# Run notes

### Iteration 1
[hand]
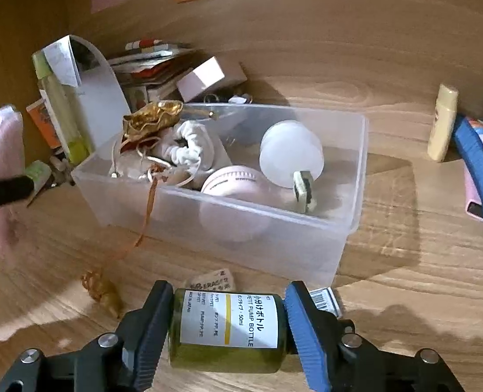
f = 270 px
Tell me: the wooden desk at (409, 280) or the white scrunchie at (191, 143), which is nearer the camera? the wooden desk

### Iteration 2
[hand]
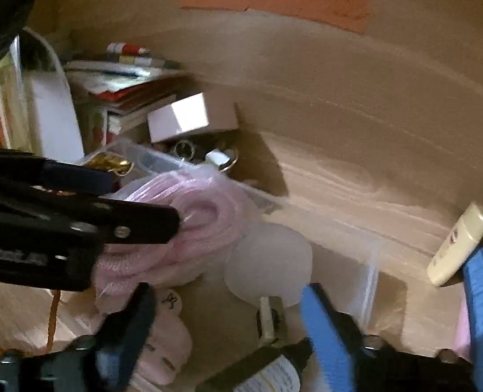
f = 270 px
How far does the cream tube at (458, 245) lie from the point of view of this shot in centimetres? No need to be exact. 21cm
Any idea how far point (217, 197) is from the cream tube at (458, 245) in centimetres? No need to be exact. 24cm
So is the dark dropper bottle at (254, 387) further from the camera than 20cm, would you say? no
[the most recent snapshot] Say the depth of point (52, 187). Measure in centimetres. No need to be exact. 15cm
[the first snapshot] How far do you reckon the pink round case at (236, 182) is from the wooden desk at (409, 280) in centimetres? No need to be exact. 16cm
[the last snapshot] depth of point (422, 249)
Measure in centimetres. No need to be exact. 28cm
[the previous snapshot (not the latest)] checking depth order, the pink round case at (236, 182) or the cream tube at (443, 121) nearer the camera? the pink round case
